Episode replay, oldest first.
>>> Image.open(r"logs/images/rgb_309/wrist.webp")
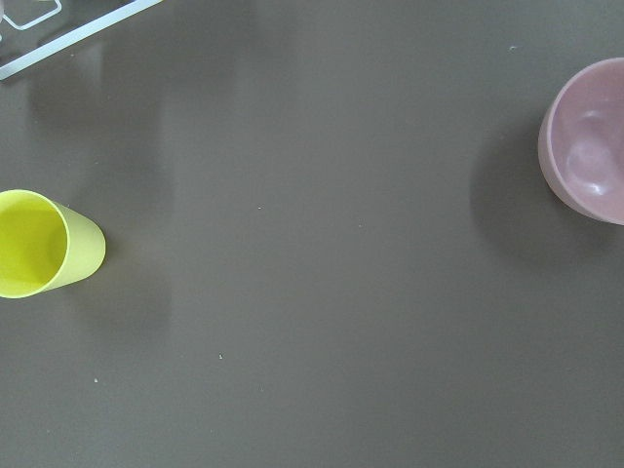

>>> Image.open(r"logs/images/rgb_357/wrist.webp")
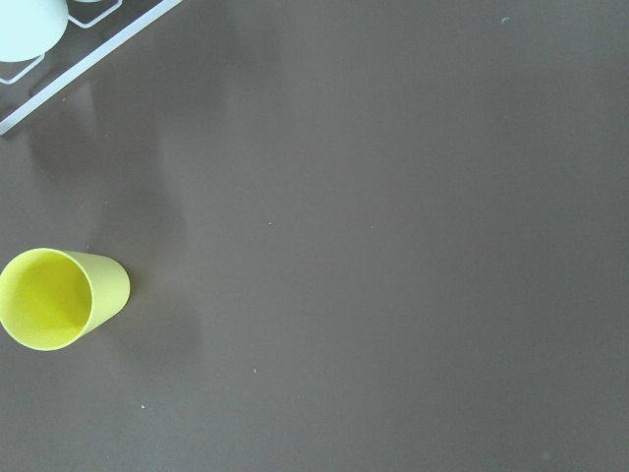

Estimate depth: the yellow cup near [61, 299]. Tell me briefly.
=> Estimated at 39.1 cm.
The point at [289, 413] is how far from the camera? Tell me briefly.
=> It's about 40.6 cm away.
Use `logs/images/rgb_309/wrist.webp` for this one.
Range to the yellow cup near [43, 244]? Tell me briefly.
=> The camera is 38.2 cm from the yellow cup near [43, 244].
